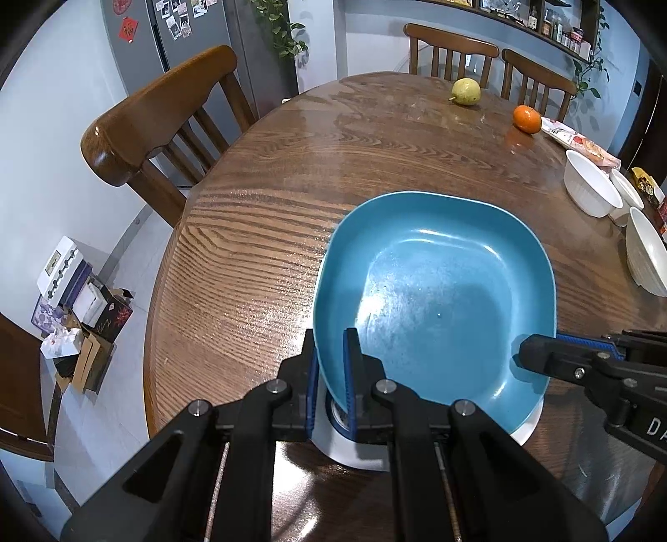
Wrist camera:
**Question:** Please verify whether the lens is less than 5 inches from the spot at pixel <211, 211>.
**Answer:** No.

**Question:** More than 17 inches between the camera and the spot at pixel <169, 213>?
**Answer:** No.

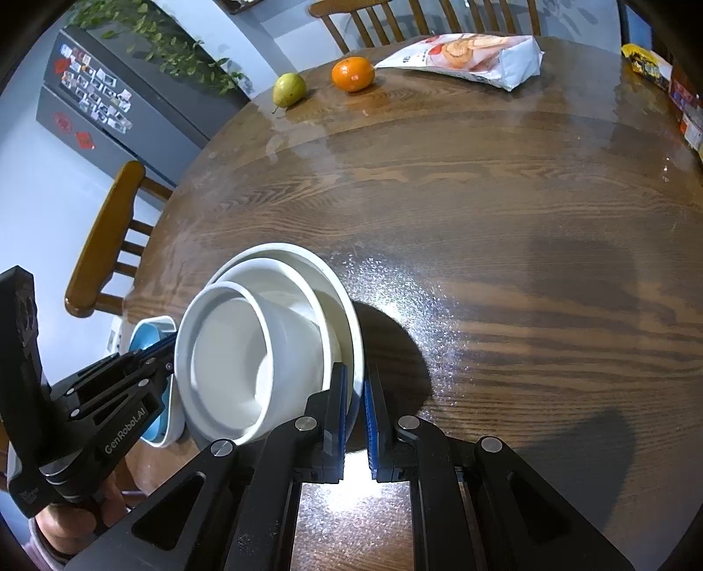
**Question:** Please verify whether the lens is less than 4 inches from the spot at pixel <451, 419>.
**Answer:** No.

**Question:** More than 7 inches between the camera and the spot at pixel <568, 316>?
**Answer:** No.

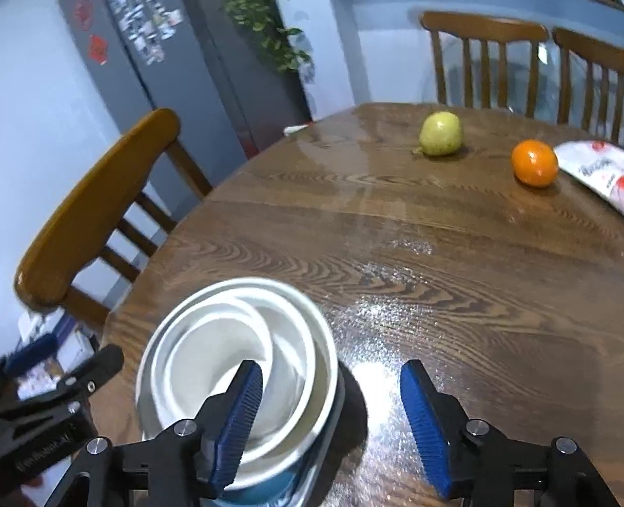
**Question:** Please verify whether the lens is less than 4 inches from the spot at pixel <293, 419>.
**Answer:** No.

**Question:** More than 12 inches between the camera and the spot at pixel <294, 137>?
**Answer:** Yes.

